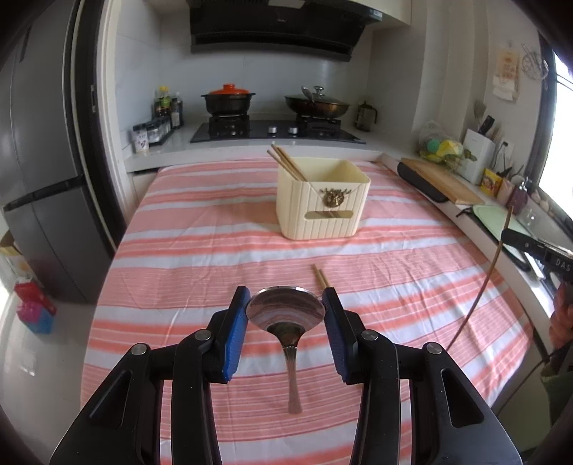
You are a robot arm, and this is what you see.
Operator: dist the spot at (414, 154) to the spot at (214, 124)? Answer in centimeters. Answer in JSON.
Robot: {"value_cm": 95.3}
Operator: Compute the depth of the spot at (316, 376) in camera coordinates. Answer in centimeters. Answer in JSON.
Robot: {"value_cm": 23.1}
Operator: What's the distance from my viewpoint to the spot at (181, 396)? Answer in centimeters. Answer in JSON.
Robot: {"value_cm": 4.8}
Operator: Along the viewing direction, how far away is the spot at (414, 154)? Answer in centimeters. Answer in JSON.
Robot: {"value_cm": 89.7}
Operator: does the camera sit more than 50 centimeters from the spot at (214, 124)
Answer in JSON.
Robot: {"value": true}
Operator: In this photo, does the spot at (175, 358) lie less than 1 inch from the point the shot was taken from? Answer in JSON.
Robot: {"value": false}
